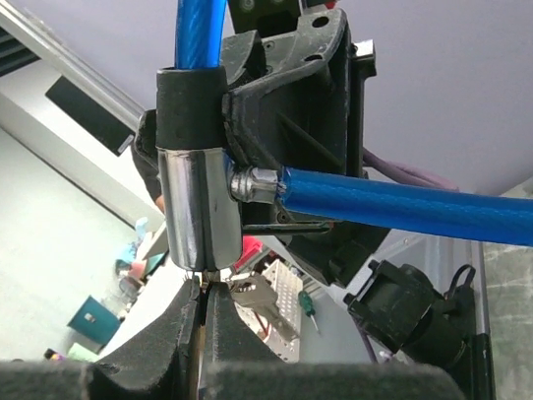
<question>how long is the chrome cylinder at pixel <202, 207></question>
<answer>Approximately 37 millimeters.</answer>
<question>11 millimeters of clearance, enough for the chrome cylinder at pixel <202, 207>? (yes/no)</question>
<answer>no</answer>
